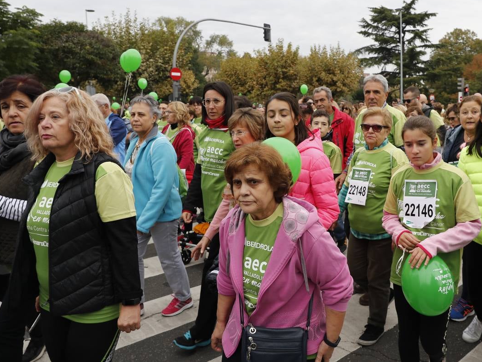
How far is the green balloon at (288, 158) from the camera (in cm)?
238.9
